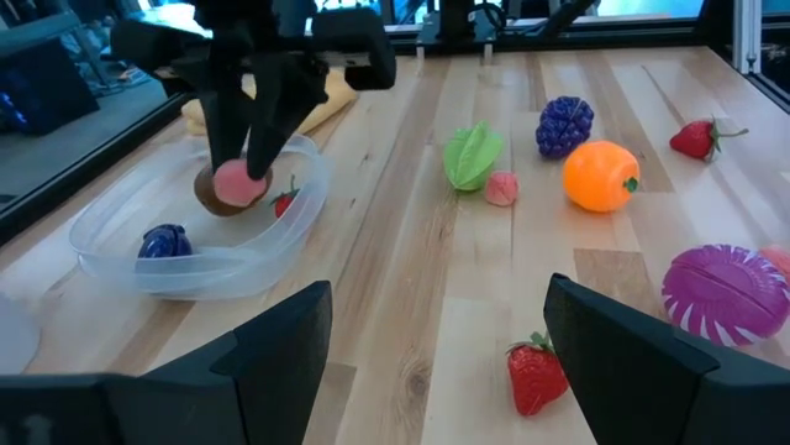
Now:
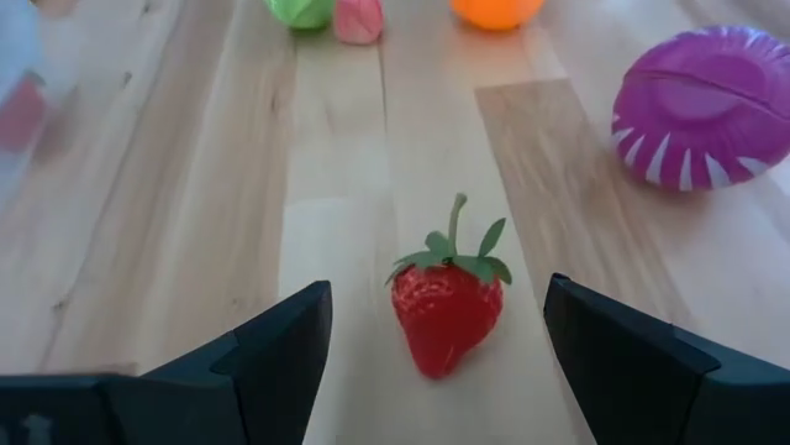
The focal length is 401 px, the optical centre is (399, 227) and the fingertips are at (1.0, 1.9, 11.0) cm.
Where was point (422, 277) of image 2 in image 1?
[528, 352]
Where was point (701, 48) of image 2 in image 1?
[716, 257]
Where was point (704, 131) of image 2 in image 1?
[713, 306]
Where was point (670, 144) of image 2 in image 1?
[693, 309]
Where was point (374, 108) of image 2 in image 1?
[505, 248]
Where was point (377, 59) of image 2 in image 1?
[510, 217]
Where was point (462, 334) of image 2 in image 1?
[546, 390]
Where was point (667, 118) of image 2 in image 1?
[690, 293]
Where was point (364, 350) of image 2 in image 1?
[485, 392]
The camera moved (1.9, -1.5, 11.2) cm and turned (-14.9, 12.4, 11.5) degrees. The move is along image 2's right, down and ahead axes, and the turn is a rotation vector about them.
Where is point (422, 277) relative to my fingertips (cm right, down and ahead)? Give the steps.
Same point in image 1: (528, 352)
Lens distortion: small
With the camera's turn undone = (528, 352) rotated by (14.9, -12.4, -11.5) degrees = (444, 224)
Disparity in y = 224 - 277 = -53 px
Pixels from centre = 224 - 227 = -3 px
Depth = (focal length × move down - pixels from centre × move ahead) / disparity = (401 × (-1.5) - (-3) × 11.2) / (-53) = (-601.5 - (-33.6)) / (-53) = -567.9 / (-53) = 10.7 cm
Right of the camera = (x - centre x) × depth / focal length = (422 - 399) × 10.7 / 401 = 0.6 cm
Down from the camera = (y - centre y) × depth / focal length = (277 - 227) × 10.7 / 401 = 1.3 cm
From the fingertips = (right, down, depth) - fingertips = (0.6, 1.3, 10.7) - (1.0, 1.9, 11.0) = (-0.4, -0.6, -0.3) cm
Would closing now pinch that exact spot? yes
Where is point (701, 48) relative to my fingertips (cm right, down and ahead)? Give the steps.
Same point in image 1: (716, 257)
Lens distortion: small
With the camera's turn undone = (716, 257) rotated by (14.9, -12.4, -11.5) degrees = (591, 105)
Disparity in x = 591 - 701 = -110 px
Pixels from centre = 591 - 399 = 192 px
Depth = (focal length × move right - pixels from centre × move ahead) / disparity = (401 × 1.9 - 192 × 11.2) / (-110) = (761.9 - 2150.4) / (-110) = -1388.5 / (-110) = 12.6 cm
Right of the camera = (x - centre x) × depth / focal length = (701 - 399) × 12.6 / 401 = 9.5 cm
Down from the camera = (y - centre y) × depth / focal length = (48 - 227) × 12.6 / 401 = -5.6 cm
From the fingertips = (right, down, depth) - fingertips = (9.5, -5.6, 12.6) - (1.0, 1.9, 11.0) = (8.5, -7.5, 1.6) cm
Would closing now pinch that exact spot? no
